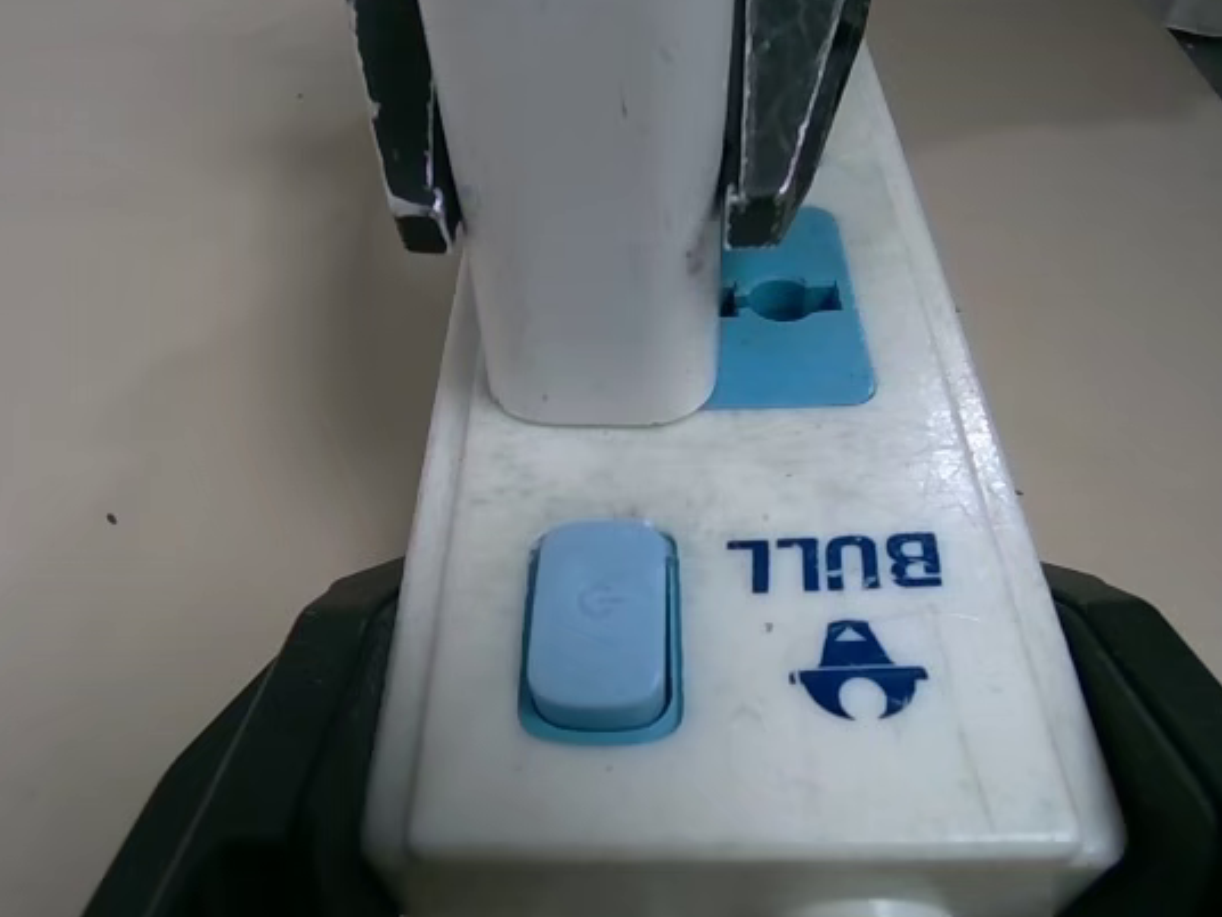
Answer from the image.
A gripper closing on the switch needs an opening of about 1.2 cm.
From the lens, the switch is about 7.2 cm away.
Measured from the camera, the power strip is 7.4 cm away.
